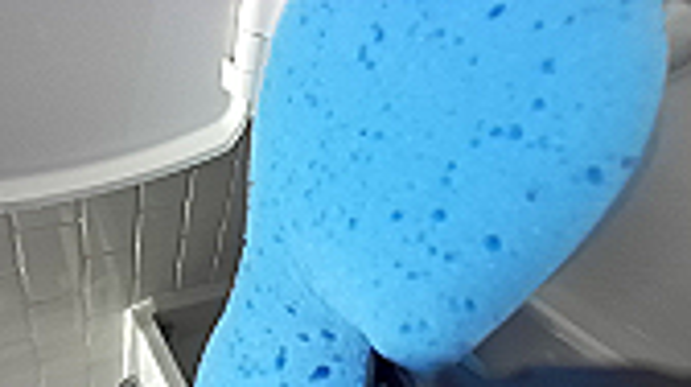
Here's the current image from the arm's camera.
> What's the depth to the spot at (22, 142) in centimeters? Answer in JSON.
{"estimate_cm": 20.1}
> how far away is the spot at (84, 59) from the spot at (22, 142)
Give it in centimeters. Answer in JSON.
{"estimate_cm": 5.9}
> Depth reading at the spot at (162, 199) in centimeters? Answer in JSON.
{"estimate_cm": 61.0}
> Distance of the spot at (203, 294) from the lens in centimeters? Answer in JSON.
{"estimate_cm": 80.7}
